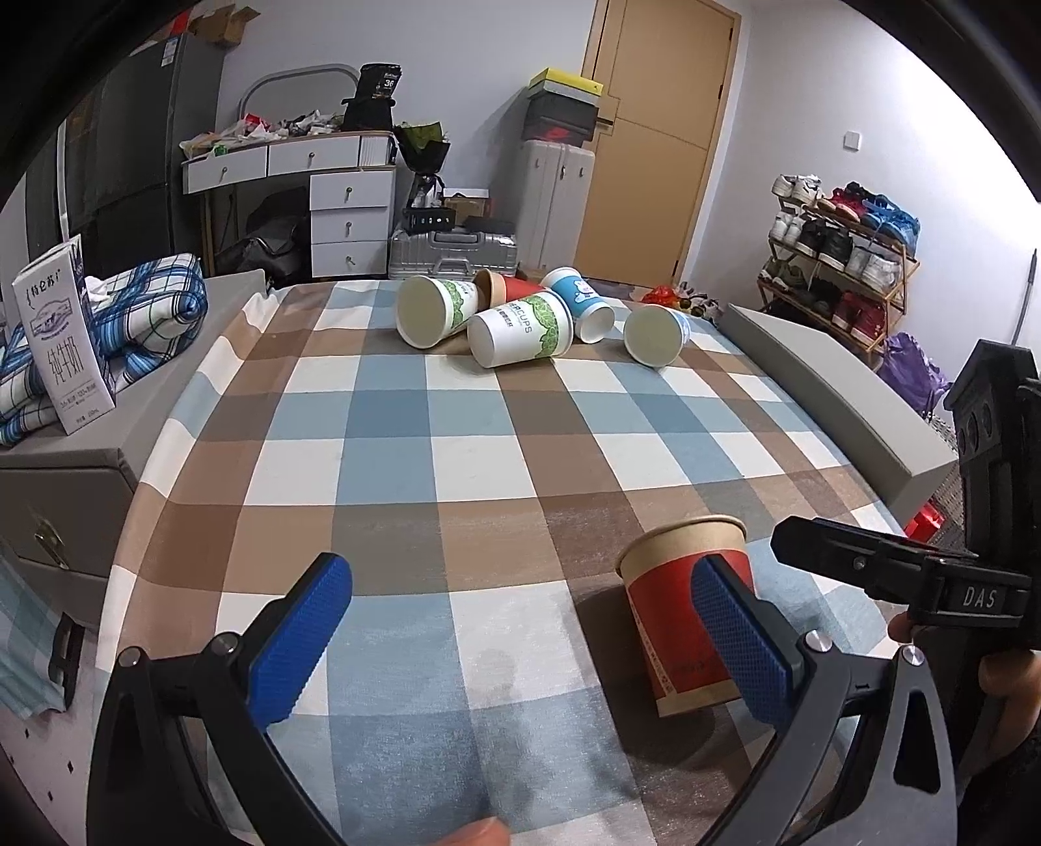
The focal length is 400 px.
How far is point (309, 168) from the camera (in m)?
1.11
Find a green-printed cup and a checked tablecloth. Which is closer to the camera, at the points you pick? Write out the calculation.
Green-printed cup: pixel (518, 329), depth ≈ 34.1 cm
Checked tablecloth: pixel (482, 456), depth ≈ 27.5 cm
Comparison: 27.5 < 34.1
Answer: checked tablecloth
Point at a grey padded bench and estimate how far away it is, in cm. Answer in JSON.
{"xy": [840, 397], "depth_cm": 38.9}
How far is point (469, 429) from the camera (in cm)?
29.3
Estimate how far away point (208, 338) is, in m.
0.27
